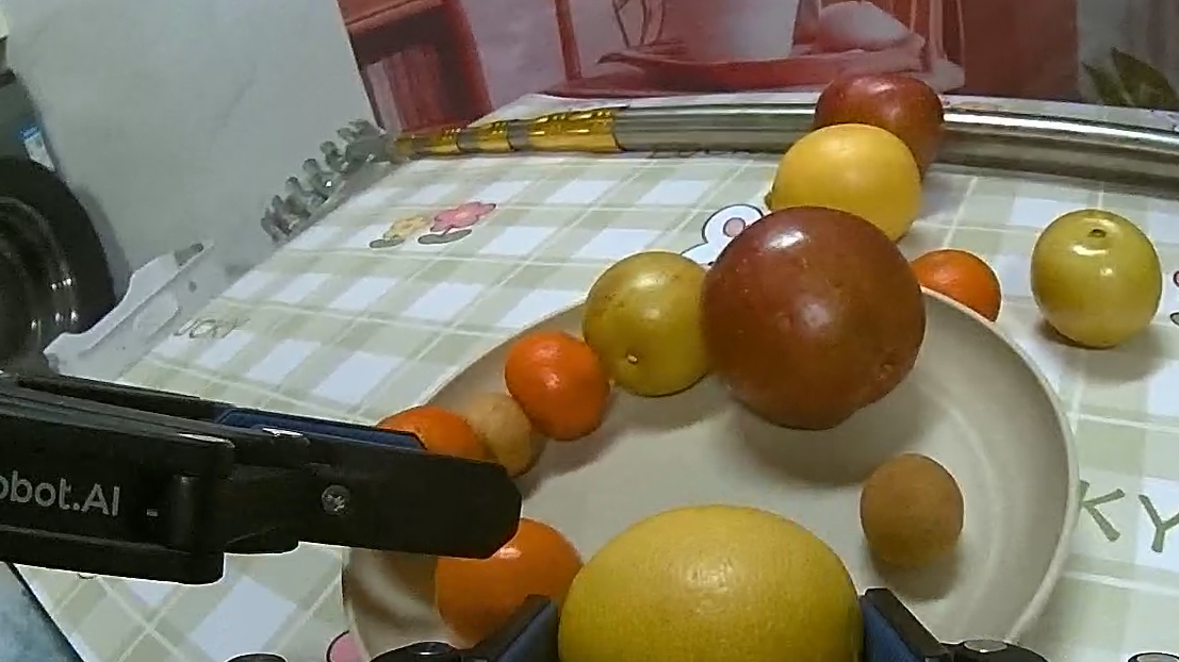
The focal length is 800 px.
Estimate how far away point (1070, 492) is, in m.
0.17
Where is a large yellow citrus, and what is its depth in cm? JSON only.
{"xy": [710, 643], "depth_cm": 11.8}
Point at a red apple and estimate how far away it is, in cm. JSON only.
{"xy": [815, 318], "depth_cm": 20.9}
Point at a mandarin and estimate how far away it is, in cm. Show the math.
Pixel: (959, 281)
Edge pixels: (917, 257), (1001, 297)
Apparent size = sqrt((1001 - 917)^2 + (297 - 257)^2) = 93 px
True size: about 3.2 cm
Distance = focal length * true size / apparent size = 800 * 3.2 / 93 = 27.5 cm
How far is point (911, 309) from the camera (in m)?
0.22
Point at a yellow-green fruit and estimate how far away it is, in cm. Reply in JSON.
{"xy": [1097, 279], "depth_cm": 23.3}
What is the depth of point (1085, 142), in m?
0.35
